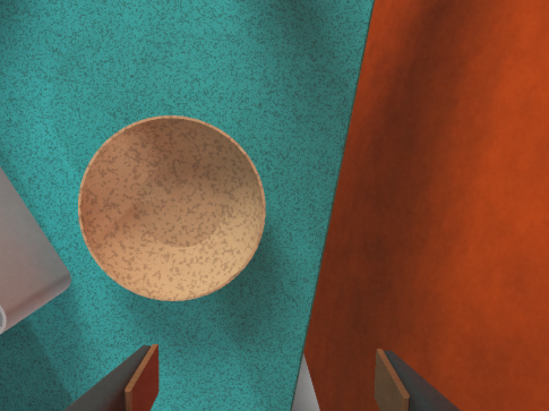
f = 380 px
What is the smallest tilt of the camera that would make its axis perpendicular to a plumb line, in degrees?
approximately 83 degrees

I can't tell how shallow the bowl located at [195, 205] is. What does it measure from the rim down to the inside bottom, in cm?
approximately 3.0 centimeters

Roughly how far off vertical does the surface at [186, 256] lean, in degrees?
approximately 60 degrees

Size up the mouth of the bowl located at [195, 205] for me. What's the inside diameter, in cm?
approximately 12.1 centimeters

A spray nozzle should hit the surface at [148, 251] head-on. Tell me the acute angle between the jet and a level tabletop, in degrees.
approximately 58 degrees

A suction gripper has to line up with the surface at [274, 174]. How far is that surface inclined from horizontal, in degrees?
approximately 0 degrees

